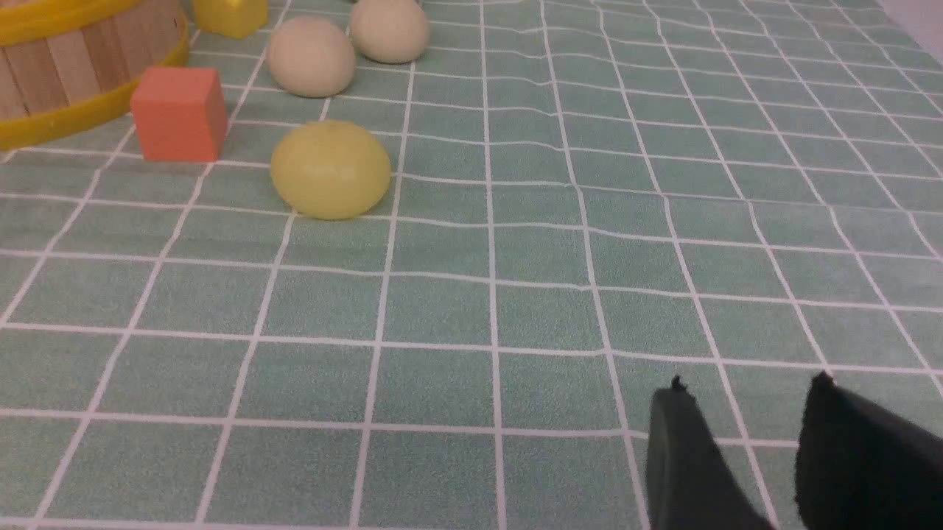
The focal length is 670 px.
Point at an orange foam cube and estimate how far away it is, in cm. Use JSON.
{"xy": [178, 113], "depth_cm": 32.9}
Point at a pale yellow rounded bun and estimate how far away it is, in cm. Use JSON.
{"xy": [331, 171], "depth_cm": 30.5}
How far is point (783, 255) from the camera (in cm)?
33.4
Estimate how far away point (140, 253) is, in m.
0.30
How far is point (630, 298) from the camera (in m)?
0.30
